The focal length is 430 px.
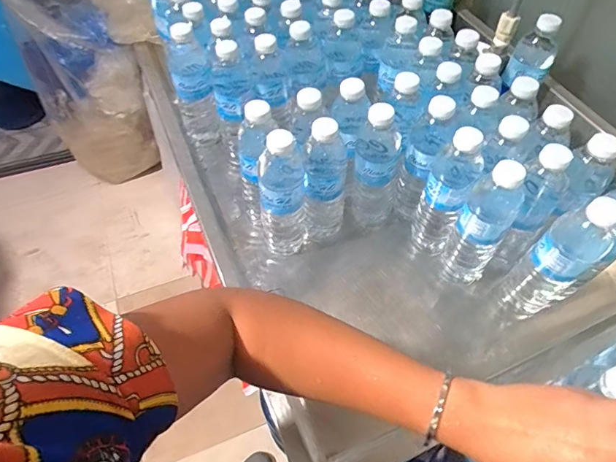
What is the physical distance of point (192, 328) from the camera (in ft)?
1.034

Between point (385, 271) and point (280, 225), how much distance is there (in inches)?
6.81

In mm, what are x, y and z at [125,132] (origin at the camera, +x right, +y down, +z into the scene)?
(-762, -412, 1792)

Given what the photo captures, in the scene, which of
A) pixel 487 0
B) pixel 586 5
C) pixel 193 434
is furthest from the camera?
pixel 193 434

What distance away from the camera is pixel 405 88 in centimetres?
56.6

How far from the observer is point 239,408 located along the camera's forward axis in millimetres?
1323

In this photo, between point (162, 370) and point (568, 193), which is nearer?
point (162, 370)

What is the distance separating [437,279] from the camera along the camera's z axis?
2.043 feet

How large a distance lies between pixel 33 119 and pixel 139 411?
2504 millimetres

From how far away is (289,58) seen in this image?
2.236 ft

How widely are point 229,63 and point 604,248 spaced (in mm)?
552

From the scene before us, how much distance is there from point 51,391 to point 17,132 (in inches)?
100.56

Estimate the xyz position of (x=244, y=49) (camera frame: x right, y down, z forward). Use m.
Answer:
(-0.096, -0.273, 0.648)

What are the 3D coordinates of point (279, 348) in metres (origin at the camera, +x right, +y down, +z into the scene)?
(-0.022, 0.093, 0.338)

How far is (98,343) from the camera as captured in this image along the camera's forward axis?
24.4cm

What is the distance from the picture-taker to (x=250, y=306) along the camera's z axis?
356 millimetres

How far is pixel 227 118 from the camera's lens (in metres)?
0.718

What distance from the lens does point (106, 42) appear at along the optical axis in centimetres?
158.1

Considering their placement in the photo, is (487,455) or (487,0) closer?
(487,455)

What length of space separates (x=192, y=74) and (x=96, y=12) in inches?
39.88

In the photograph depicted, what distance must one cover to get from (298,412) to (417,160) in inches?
14.19

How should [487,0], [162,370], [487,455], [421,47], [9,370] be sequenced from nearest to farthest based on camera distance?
[9,370] → [162,370] → [487,455] → [421,47] → [487,0]
